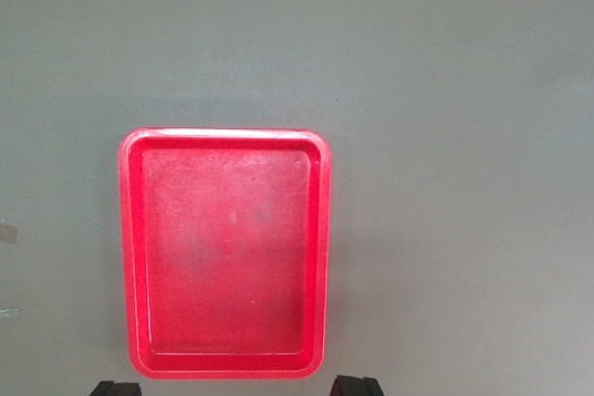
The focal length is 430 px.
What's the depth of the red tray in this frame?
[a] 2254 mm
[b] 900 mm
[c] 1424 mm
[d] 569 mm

[d] 569 mm

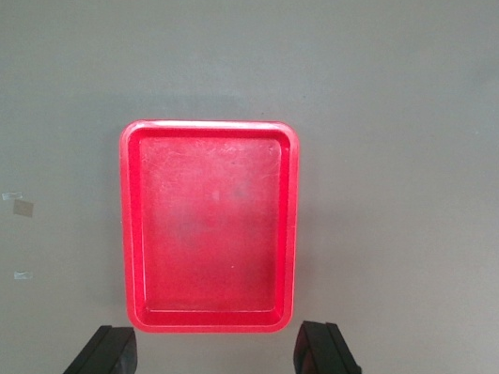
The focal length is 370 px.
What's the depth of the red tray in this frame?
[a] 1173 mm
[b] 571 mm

[b] 571 mm

